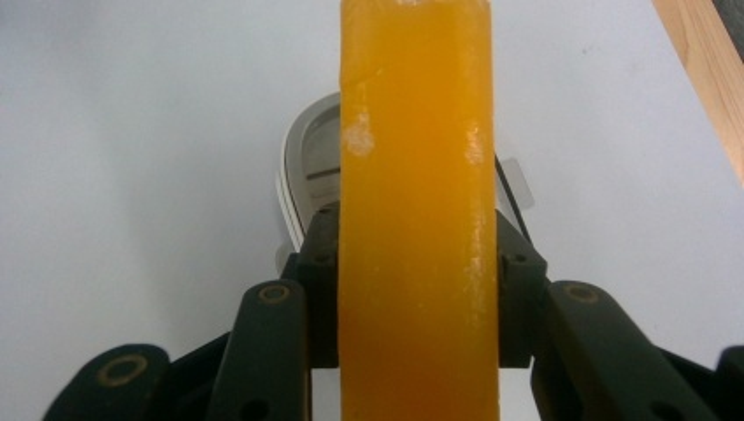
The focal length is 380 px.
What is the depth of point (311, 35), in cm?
21.5
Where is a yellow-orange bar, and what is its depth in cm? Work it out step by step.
Pixel: (416, 281)
Edge pixels: (341, 210), (493, 210)
Size in the image = 493 − 341 = 152 px
Real size ≈ 2.9 cm
Depth = focal length × real size ÷ size in the image = 380 × 2.9 ÷ 152 = 7.2 cm
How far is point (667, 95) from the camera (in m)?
0.225
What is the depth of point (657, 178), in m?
0.218
